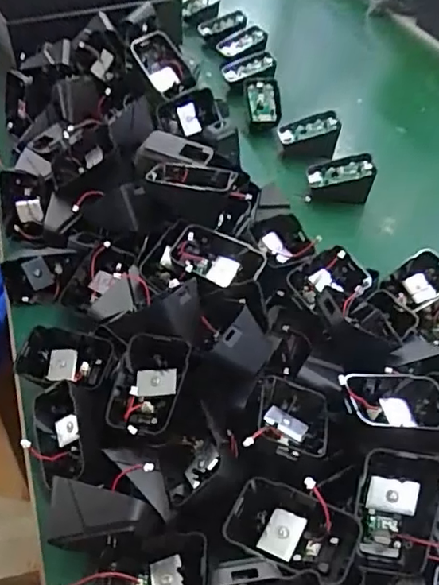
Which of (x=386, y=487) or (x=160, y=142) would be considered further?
(x=160, y=142)

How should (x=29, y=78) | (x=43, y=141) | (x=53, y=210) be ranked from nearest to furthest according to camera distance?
(x=53, y=210), (x=43, y=141), (x=29, y=78)

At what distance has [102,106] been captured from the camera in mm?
629

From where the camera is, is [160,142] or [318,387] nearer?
[318,387]

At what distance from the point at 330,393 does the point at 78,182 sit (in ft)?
1.037

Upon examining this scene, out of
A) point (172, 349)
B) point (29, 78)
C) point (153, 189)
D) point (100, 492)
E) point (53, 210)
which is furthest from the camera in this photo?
point (29, 78)

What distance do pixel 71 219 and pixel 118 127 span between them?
0.378 ft

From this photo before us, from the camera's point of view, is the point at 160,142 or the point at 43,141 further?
the point at 43,141

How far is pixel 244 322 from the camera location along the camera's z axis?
35.5 centimetres

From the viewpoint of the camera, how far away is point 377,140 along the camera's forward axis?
2.701ft

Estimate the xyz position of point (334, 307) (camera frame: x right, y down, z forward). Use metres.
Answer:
(0.077, 0.014, 0.386)

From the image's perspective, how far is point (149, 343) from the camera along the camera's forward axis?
0.374m

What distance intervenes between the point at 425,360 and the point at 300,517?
0.158 meters

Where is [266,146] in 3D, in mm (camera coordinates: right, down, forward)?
(55, -172, 735)

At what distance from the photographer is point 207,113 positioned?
60.4 cm

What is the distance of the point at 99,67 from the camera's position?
0.674m

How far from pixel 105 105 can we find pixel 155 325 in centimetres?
34.4

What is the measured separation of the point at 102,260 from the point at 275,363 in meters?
0.186

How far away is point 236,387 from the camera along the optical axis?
0.369 m

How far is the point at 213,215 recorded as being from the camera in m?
0.500

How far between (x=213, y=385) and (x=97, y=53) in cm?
45.6

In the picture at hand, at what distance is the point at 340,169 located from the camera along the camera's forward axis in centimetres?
63.6

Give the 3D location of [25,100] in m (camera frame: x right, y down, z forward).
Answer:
(-0.228, -0.216, 0.685)
